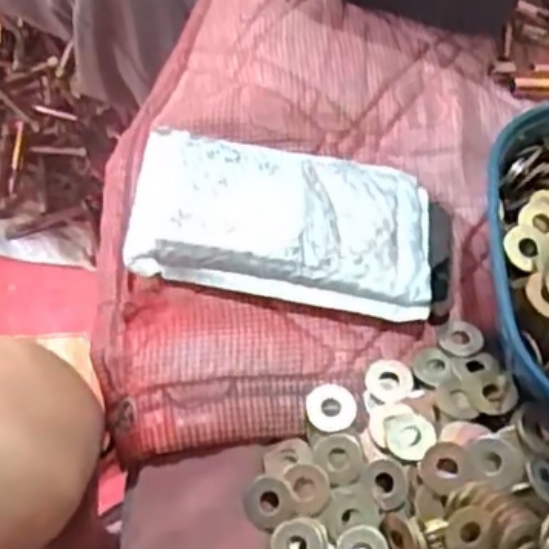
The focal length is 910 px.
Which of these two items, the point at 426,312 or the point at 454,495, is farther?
the point at 426,312

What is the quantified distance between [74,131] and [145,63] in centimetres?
27.6

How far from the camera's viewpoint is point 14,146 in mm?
1019

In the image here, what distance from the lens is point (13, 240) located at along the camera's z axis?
1.01 metres

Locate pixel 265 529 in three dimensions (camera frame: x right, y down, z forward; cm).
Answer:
(-0.4, 12.4, 45.0)

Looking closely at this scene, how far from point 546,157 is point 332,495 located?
0.710 ft

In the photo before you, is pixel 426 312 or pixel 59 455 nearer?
pixel 59 455

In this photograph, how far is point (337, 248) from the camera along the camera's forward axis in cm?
49.2

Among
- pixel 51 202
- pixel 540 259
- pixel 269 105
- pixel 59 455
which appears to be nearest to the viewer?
pixel 59 455

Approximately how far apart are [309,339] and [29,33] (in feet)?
2.21

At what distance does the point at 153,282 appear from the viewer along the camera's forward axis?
48.3 centimetres

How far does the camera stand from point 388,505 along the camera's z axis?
17.52 inches

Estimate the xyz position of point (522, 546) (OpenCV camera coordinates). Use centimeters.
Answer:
(11.3, 12.4, 42.3)

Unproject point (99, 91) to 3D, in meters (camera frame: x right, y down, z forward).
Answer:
(-0.161, -0.168, 0.826)

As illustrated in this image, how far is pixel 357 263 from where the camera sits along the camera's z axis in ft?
1.61

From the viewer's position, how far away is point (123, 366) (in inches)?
18.32

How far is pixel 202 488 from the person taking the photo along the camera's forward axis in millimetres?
444

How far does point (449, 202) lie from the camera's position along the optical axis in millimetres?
547

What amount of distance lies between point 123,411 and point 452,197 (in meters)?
0.23

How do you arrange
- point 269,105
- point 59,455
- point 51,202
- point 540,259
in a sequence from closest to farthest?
1. point 59,455
2. point 540,259
3. point 269,105
4. point 51,202

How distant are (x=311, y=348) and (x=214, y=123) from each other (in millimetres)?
156

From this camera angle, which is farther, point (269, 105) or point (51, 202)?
point (51, 202)

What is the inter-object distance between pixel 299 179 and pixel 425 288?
3.65 inches
